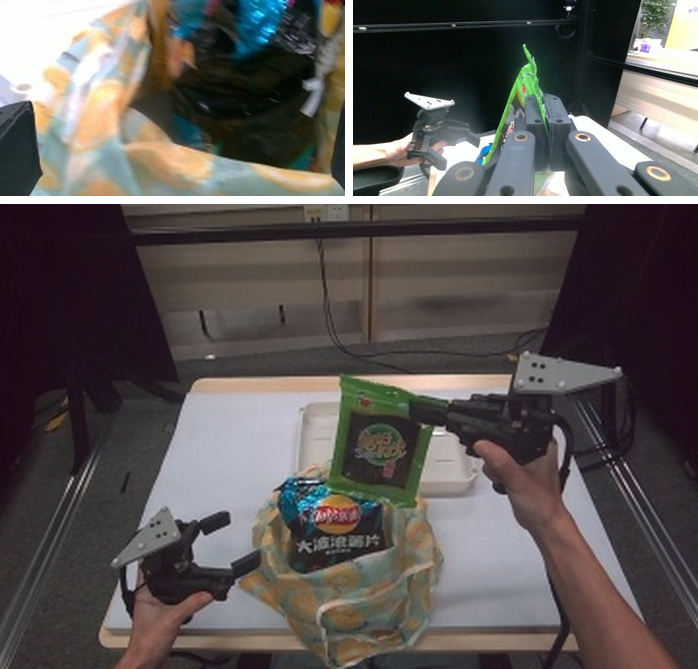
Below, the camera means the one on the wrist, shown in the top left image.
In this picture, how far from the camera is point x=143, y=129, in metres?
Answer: 0.184 metres from the camera.
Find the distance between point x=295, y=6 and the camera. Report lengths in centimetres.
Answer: It's roughly 14.1 centimetres from the lens.
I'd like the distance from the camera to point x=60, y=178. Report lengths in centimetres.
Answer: About 17.5 centimetres.
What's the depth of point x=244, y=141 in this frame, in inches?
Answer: Around 6.3 inches.
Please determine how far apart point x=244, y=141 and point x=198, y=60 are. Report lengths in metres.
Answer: ~0.044 metres
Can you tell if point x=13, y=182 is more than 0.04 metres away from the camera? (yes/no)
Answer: yes
